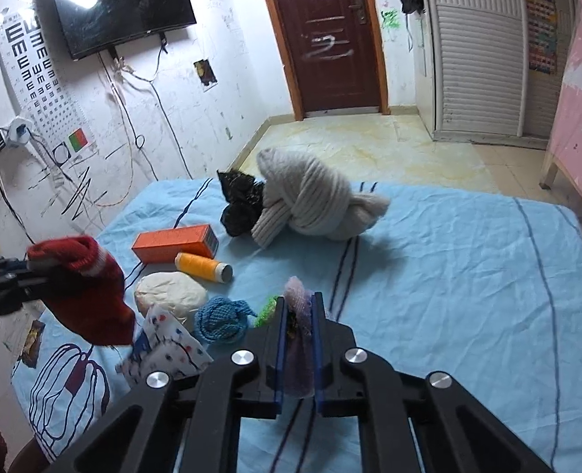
The orange box at (x=174, y=243) has a depth from the camera of twenty-four centimetres.
As far as I can tell, the knotted beige sweater at (x=314, y=205) is nineteen centimetres from the camera.
Of the blue sheet at (x=452, y=272) and the polka-dot wrapper at (x=172, y=352), the one with the larger depth is the blue sheet.
From the lens, the blue knitted ball at (x=223, y=318) is about sixteen centimetres away.
The camera is separated from the black plastic bag at (x=241, y=207) by twenty-four centimetres.
The distance between the lens and the spot at pixel (x=508, y=349) is twelve centimetres.
